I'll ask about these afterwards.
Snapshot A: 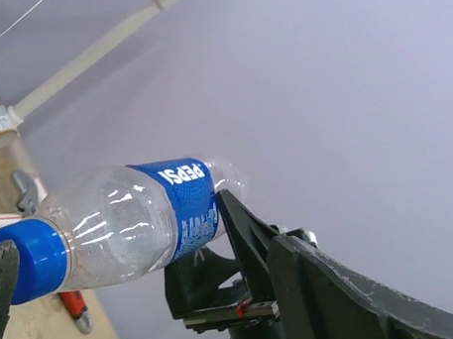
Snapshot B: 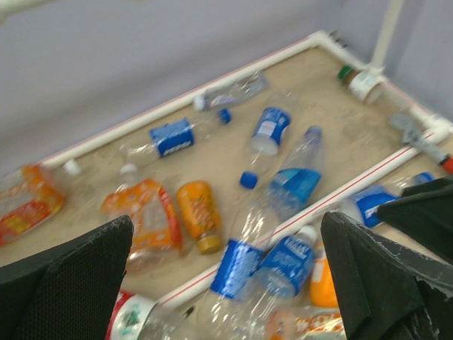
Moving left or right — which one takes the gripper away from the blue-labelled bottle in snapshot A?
right
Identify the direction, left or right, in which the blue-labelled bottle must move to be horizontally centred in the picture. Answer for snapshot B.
left
